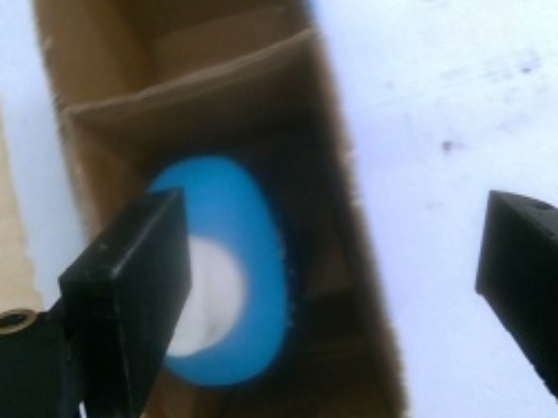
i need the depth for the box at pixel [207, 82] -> About 18.1 centimetres
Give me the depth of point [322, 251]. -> About 32.6 centimetres
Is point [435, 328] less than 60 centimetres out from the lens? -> Yes
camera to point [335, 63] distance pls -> About 33.4 centimetres
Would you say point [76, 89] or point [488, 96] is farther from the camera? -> Point [488, 96]
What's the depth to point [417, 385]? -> About 31.9 centimetres
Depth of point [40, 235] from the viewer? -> About 35.4 centimetres
